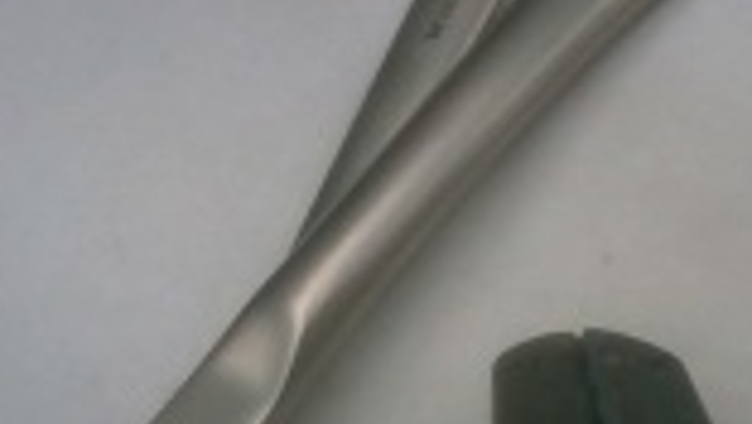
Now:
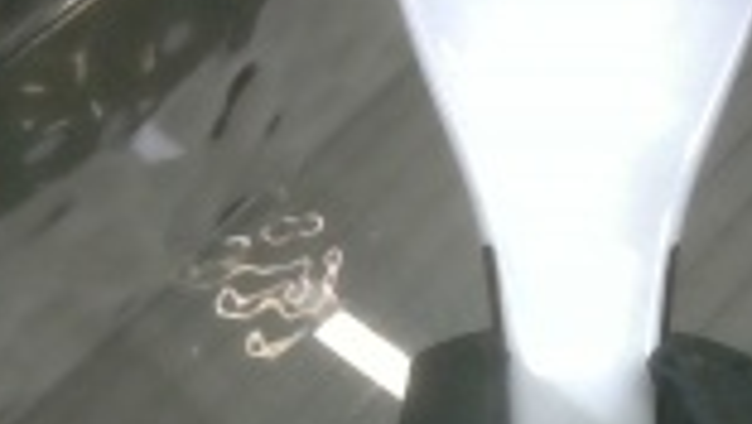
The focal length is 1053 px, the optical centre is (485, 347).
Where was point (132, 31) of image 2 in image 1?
out of view
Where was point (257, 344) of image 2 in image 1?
out of view
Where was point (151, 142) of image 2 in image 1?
out of view
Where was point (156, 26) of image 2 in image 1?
out of view
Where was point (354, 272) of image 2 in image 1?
out of view
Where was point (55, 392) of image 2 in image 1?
out of view
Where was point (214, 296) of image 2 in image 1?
out of view
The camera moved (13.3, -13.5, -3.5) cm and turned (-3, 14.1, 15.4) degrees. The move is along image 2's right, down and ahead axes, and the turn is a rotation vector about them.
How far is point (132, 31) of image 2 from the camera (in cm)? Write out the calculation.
Same point in image 1: out of view, so can't triangulate
Depth ≈ 16.6 cm
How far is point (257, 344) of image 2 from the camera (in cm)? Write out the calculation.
Same point in image 1: out of view, so can't triangulate
Depth ≈ 21.0 cm
